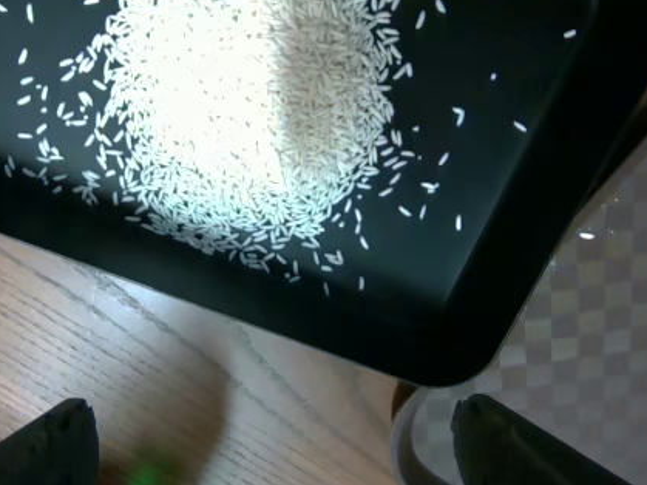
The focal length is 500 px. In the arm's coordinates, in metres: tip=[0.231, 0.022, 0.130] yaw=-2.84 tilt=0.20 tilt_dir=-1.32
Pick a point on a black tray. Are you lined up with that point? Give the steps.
Black tray: pixel (423, 328)
Where the gripper would land: (266, 244)
Error right in the picture: about 0.075 m
Error up in the picture: about -0.039 m
Picture right, in the arm's axes = (cos(yaw), sin(yaw)) = (cos(-2.84), sin(-2.84)) = (-0.955, -0.297)
Picture up, in the arm's axes = (-sin(yaw), cos(yaw)) = (0.297, -0.955)
Move = error right * picture right + error up * picture up = 0.075 * (-0.955, -0.297) + (-0.039) * (0.297, -0.955) = (-0.083, 0.015) m
New position = tip + move = (0.231, 0.022) + (-0.083, 0.015) = (0.148, 0.037) m
Distance to move = sqrt((-0.083)^2 + 0.015^2) = 0.084 m
Lined up (within 0.02 m)? 0.084 >= 0.02, so no
